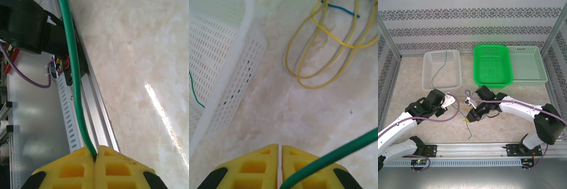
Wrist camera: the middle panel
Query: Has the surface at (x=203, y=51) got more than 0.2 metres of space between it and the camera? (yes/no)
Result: yes
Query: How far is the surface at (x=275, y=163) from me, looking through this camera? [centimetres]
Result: I'd estimate 6.9 centimetres.
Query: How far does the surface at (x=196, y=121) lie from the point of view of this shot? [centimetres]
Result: It's roughly 30.5 centimetres from the lens.
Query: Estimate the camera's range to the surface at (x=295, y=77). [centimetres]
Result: I'd estimate 26.0 centimetres.
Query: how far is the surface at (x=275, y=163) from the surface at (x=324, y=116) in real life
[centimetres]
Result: Around 17.8 centimetres, point to point.
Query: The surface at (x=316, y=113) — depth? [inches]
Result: Approximately 9.4 inches.
